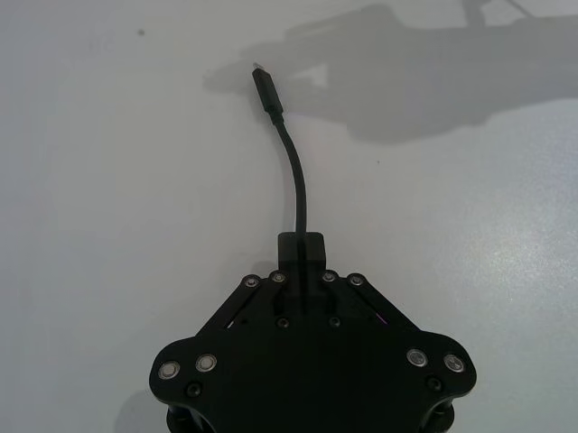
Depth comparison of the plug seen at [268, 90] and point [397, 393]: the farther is the plug seen at [268, 90].
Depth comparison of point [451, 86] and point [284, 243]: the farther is point [451, 86].
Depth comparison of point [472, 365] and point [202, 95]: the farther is point [202, 95].
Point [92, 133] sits 24 centimetres from the camera.
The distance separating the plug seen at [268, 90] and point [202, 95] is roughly 5 centimetres.
